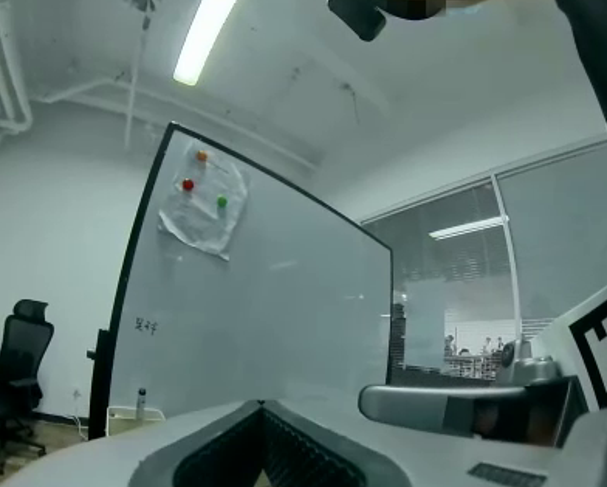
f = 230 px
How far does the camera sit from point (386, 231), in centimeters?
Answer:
Approx. 217.9 centimeters.
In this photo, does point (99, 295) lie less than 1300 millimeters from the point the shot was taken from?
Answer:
No.
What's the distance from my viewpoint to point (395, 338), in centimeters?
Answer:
Approx. 174.2 centimeters.
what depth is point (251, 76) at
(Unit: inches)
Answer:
Approx. 86.5 inches.
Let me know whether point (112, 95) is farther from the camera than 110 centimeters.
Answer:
Yes.
